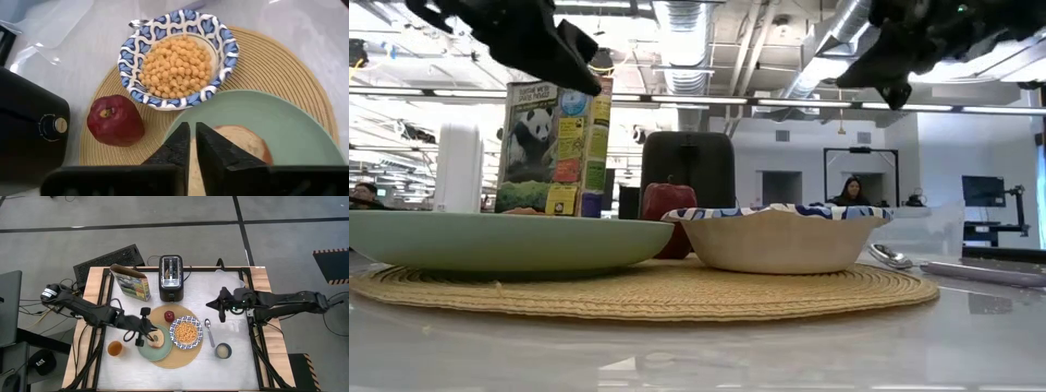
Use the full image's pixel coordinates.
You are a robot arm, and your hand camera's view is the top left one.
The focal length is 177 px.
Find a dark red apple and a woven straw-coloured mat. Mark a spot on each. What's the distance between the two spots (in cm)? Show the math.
Dark red apple: at (115, 119), depth ≈ 20.7 cm
Woven straw-coloured mat: at (283, 65), depth ≈ 27.4 cm
Gap in the image plane ≈ 25.1 cm
Depth gap = 27.4 - 20.7 = 6.7 cm
Straight-line distance = sqrt(gap in the image plane^2 + depth gap^2) = sqrt(25.1^2 + 6.7^2) = 26.0 cm
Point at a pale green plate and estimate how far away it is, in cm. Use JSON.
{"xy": [289, 131], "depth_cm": 22.5}
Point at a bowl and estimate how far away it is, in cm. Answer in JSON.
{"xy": [223, 40], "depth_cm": 27.1}
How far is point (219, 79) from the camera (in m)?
0.235
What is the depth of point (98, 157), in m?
0.277
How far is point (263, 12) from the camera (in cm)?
33.3
